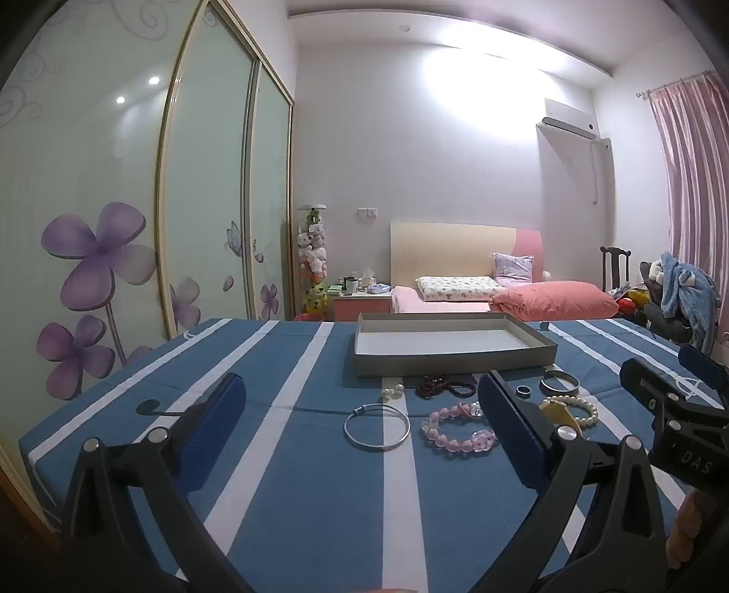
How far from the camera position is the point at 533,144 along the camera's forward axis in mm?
2112

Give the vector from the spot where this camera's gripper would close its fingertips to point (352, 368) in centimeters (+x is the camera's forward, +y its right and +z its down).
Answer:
(27.2, -1.7, 7.0)

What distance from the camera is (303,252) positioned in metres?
2.226

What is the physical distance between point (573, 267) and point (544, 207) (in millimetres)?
715

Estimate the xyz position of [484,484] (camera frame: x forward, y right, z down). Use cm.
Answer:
(18.0, 10.1, 15.6)

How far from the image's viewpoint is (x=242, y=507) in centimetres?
15.6

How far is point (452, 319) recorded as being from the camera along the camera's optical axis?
56.1cm

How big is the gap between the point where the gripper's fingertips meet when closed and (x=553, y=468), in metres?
0.094

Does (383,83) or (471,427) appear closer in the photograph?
(471,427)

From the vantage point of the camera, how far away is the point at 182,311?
3.211 feet

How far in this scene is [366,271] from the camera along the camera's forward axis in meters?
2.437

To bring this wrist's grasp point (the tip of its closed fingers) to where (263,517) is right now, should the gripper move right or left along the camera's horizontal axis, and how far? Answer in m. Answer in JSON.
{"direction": "left", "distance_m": 0.074}

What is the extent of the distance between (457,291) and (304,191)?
1539mm

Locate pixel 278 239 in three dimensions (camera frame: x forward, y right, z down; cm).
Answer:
(209.9, -67.0, -45.1)

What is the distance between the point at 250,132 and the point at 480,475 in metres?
1.862

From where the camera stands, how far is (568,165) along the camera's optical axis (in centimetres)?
212.1

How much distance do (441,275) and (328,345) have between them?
200.4 centimetres

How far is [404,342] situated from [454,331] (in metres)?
0.119

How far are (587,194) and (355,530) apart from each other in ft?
11.193

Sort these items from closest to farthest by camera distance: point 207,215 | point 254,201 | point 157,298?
1. point 157,298
2. point 207,215
3. point 254,201

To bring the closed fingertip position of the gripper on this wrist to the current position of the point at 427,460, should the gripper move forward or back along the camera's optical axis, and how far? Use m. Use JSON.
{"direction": "forward", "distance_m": 0.087}

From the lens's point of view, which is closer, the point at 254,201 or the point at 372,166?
the point at 254,201

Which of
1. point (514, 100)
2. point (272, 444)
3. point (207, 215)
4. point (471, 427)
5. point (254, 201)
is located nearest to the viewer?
point (272, 444)

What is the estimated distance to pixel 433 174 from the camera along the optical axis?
88.41 inches

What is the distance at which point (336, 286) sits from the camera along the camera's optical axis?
90.62 inches

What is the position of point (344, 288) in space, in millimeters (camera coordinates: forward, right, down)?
(2234, -158, -66)
